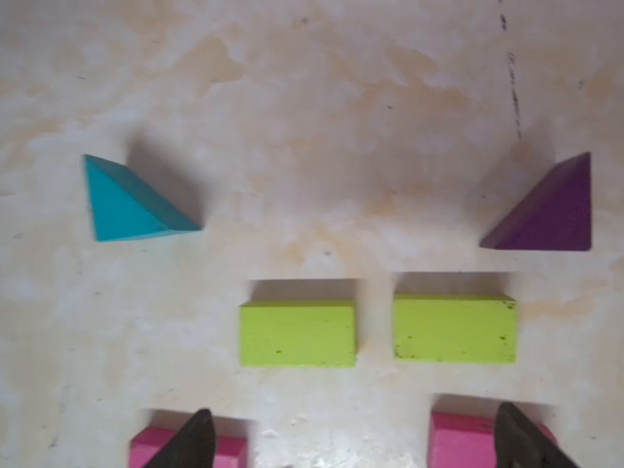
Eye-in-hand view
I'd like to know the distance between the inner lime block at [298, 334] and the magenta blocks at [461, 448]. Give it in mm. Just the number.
96
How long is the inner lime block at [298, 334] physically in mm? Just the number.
60
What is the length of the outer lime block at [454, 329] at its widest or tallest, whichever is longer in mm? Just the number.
60
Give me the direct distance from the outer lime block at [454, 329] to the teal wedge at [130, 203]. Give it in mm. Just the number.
169
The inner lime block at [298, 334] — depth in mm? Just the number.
176
